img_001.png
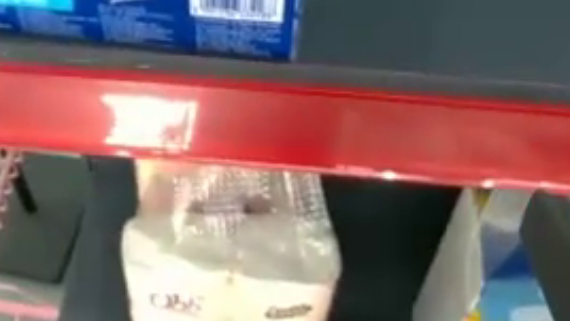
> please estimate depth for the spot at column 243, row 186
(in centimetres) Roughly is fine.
Approximately 52 centimetres.
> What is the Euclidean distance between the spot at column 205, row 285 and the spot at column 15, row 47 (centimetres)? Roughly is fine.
Approximately 25 centimetres.
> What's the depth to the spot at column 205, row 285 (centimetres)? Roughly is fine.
Approximately 51 centimetres.
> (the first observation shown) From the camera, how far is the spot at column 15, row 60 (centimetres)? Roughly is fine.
Approximately 30 centimetres.
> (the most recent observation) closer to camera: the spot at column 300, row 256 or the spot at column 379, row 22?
The spot at column 379, row 22.
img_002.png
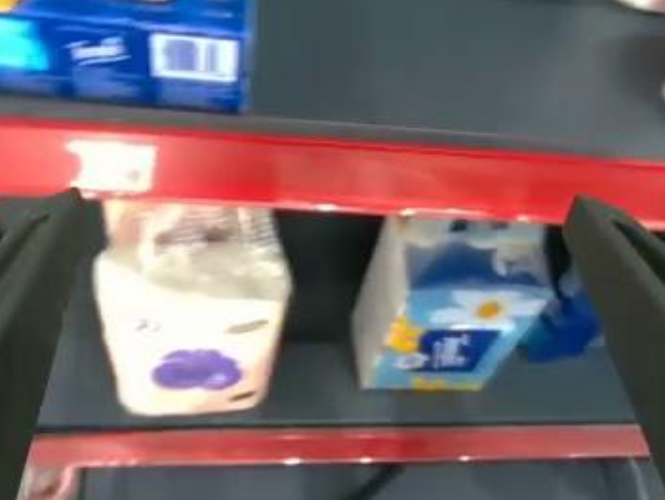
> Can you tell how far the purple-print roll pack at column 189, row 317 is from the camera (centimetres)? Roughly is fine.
Approximately 52 centimetres.
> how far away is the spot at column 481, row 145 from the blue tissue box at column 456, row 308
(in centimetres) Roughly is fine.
Approximately 26 centimetres.
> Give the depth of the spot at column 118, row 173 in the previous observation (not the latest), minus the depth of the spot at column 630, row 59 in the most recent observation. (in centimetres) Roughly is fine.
36 centimetres.
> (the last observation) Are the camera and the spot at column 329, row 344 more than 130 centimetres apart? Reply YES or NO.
NO.
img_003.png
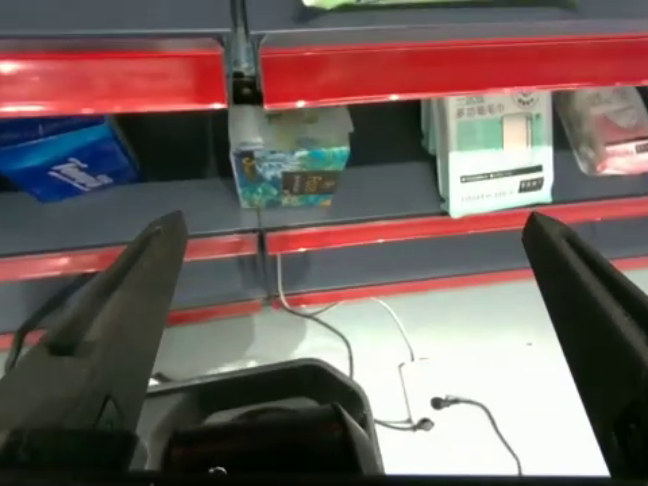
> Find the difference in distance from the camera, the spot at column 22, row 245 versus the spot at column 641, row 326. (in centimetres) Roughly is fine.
Approximately 53 centimetres.
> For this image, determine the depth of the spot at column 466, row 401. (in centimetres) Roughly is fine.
Approximately 113 centimetres.
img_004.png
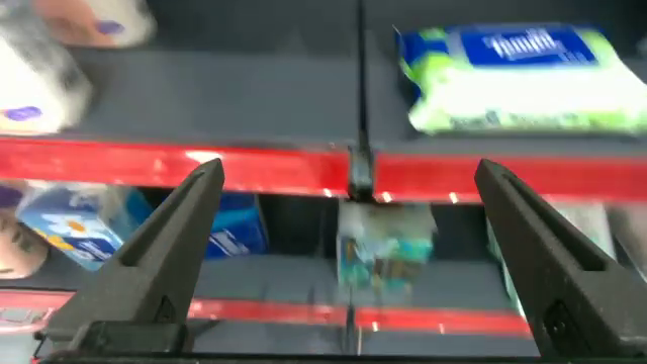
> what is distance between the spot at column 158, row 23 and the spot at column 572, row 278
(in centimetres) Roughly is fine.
Approximately 49 centimetres.
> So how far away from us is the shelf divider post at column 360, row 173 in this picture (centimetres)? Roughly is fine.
Approximately 28 centimetres.
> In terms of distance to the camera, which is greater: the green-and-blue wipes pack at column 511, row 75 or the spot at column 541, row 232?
The green-and-blue wipes pack at column 511, row 75.
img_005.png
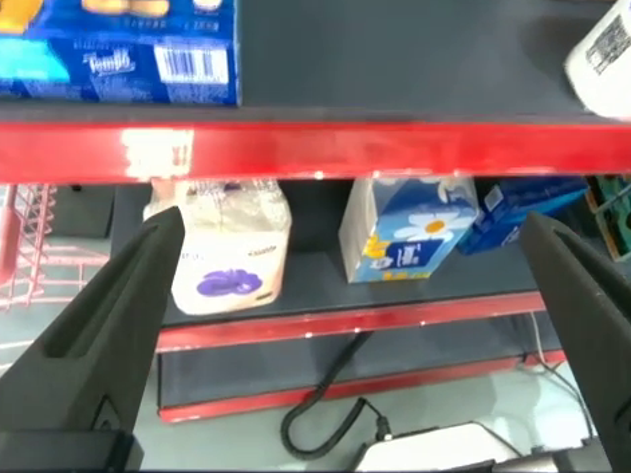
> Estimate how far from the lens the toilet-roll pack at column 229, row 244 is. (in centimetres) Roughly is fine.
Approximately 50 centimetres.
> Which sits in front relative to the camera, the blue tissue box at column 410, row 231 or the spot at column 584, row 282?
The spot at column 584, row 282.
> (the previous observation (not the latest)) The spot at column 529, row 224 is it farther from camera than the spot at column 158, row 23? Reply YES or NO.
NO.
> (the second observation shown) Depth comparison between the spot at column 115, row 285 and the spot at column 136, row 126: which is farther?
The spot at column 115, row 285.
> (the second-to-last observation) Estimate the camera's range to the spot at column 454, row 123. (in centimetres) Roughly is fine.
Approximately 27 centimetres.
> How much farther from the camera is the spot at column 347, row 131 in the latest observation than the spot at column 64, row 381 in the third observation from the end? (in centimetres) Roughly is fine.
21 centimetres.
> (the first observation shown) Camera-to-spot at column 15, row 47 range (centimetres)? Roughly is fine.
Approximately 31 centimetres.
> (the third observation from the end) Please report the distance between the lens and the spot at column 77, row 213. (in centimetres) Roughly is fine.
Approximately 63 centimetres.
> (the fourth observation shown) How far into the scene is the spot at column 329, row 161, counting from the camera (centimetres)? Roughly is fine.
Approximately 27 centimetres.
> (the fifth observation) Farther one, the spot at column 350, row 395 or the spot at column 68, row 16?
The spot at column 350, row 395.
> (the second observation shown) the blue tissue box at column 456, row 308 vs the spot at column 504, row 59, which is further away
The blue tissue box at column 456, row 308.
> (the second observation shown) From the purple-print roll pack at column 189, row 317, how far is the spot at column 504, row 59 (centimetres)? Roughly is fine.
Approximately 31 centimetres.
